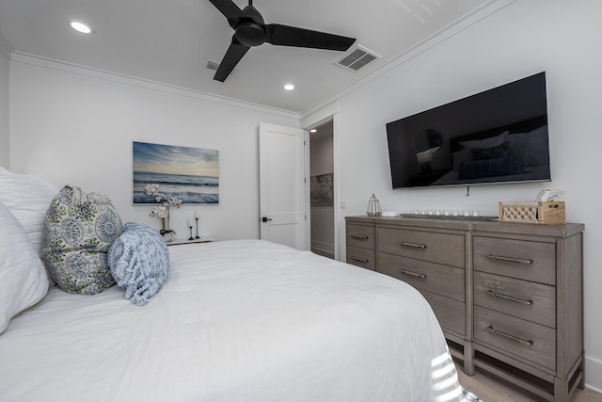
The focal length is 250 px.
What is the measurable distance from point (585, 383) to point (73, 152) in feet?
15.6

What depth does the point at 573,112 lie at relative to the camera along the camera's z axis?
5.25 feet

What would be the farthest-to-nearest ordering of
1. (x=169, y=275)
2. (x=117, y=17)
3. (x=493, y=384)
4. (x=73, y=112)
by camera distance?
(x=73, y=112) > (x=117, y=17) > (x=493, y=384) > (x=169, y=275)

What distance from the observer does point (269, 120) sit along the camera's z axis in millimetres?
4074

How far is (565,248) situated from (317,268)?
1312 mm

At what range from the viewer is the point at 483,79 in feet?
6.66

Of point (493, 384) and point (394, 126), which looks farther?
point (394, 126)

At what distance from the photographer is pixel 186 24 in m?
2.12

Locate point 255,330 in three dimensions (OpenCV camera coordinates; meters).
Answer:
(-0.14, 0.38, 0.73)

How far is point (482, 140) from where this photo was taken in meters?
1.93

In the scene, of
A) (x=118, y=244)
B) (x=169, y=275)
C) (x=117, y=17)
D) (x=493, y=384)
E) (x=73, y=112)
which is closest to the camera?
(x=118, y=244)

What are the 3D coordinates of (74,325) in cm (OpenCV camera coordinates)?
(-70, 38, 76)

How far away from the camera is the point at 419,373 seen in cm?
94

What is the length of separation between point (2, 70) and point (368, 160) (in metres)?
3.81

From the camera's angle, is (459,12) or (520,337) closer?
(520,337)

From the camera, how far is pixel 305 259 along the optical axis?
1.58m

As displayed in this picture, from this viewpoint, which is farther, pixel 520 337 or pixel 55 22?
pixel 55 22

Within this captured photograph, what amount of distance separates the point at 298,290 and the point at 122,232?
919 millimetres

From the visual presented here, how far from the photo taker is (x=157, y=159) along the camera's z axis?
10.3 feet

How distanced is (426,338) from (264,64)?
2845 mm

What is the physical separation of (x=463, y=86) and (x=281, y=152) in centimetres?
252

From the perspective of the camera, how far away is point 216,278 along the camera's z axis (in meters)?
1.23

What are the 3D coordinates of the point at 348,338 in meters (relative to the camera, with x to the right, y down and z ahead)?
(0.15, 0.44, 0.80)
